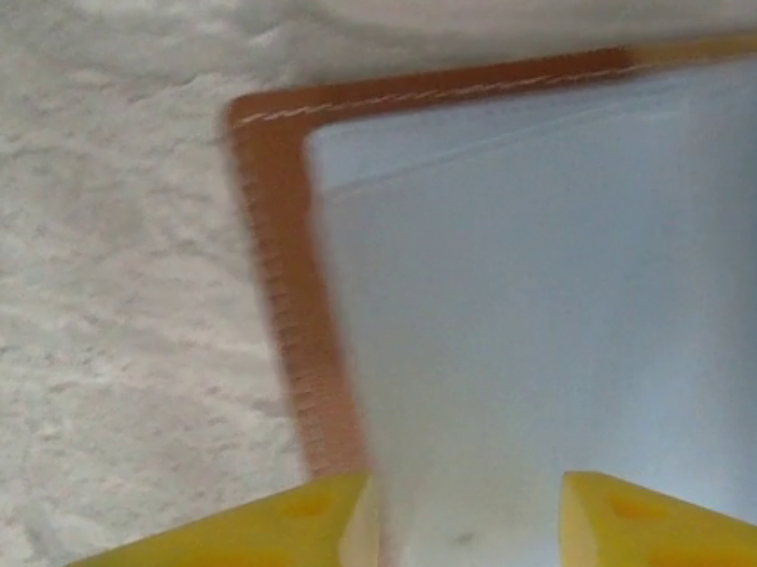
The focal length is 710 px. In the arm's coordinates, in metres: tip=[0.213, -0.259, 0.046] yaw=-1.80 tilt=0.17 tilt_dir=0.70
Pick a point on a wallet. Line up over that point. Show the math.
Wallet: at (539, 269)
Spot straight below the gripper: (489, 397)
Error right in the image ≈ 0.008 m
Error up in the image ≈ 0.023 m
Image right, in the arm's axes = (cos(yaw), sin(yaw)) = (cos(-1.80), sin(-1.80)) = (-0.227, -0.974)
Image up, in the arm's axes = (-sin(yaw), cos(yaw)) = (0.974, -0.227)
Move = error right × image right + error up × image up = 0.008 × (-0.227, -0.974) + 0.023 × (0.974, -0.227) = (0.021, -0.013) m
New position = tip + move = (0.213, -0.259) + (0.021, -0.013) = (0.234, -0.272) m
Distance to move = √(0.021² + (-0.013)²) = 0.025 m
Lined up before moving (within 0.02 m)? 0.025 ≥ 0.02, so no
